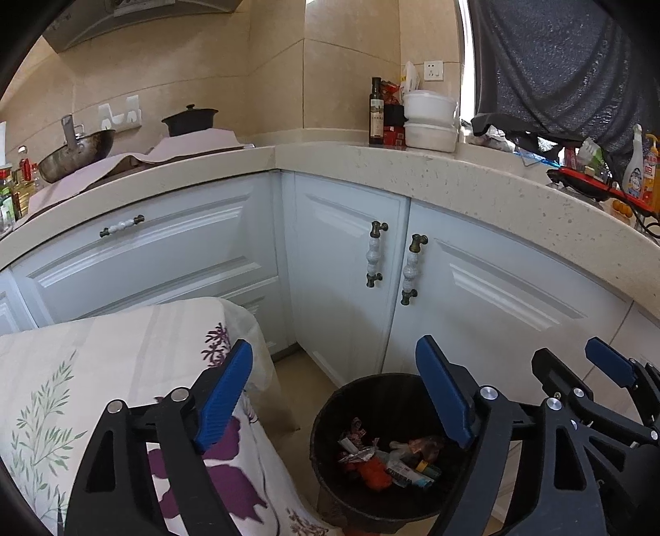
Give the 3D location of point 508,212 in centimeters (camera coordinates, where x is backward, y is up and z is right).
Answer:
(-21.1, 6.6, 18.1)

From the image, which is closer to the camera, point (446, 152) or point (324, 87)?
point (324, 87)

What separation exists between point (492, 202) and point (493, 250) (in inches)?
2.73

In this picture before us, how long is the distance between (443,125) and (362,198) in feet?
1.56

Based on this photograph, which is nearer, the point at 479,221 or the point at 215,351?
the point at 215,351

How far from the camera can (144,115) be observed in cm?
64.9

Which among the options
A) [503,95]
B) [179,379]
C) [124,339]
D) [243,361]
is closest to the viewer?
[243,361]

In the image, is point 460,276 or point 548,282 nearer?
point 548,282

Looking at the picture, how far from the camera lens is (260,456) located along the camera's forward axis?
197 millimetres

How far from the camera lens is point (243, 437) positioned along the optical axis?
0.17 m

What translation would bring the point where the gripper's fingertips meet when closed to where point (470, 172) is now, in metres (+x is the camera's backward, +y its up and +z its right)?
(-0.100, 0.148, 0.150)

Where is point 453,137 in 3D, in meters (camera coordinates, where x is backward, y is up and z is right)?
(-0.643, 0.436, 0.377)

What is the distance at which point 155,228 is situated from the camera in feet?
1.55

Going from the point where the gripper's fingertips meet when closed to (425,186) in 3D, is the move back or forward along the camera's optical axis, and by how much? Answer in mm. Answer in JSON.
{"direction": "forward", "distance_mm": 156}

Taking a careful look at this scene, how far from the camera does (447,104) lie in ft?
1.89

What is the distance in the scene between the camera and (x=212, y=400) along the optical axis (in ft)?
0.23

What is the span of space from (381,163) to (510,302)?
0.26 metres

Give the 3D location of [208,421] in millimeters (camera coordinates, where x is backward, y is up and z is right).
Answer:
(-65, -47, -40)

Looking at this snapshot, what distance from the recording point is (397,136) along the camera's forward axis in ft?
2.39

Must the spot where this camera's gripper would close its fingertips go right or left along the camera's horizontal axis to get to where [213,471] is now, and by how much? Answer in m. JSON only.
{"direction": "left", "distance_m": 0.089}

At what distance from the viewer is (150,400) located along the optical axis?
0.567ft

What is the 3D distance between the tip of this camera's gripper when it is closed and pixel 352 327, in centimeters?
46.3

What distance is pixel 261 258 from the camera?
2.305 ft

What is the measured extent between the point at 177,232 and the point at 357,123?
663 mm

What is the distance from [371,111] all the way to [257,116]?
48.9cm

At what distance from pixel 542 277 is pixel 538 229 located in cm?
6.7

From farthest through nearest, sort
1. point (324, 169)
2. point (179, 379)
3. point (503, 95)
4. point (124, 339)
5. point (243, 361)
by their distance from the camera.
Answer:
1. point (503, 95)
2. point (324, 169)
3. point (124, 339)
4. point (179, 379)
5. point (243, 361)
